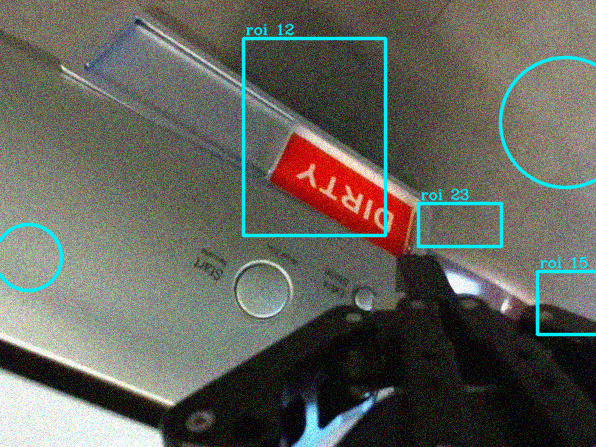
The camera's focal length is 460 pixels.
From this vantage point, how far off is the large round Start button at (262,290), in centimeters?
Around 17.6cm

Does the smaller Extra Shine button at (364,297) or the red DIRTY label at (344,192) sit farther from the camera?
The red DIRTY label

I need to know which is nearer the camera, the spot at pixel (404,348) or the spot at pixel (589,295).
The spot at pixel (404,348)

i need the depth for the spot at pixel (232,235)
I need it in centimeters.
Around 17.9cm

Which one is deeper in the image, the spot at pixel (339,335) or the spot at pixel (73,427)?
The spot at pixel (73,427)

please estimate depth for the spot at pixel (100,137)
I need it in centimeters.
Around 17.6cm

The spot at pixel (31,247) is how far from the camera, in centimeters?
Around 15.5cm

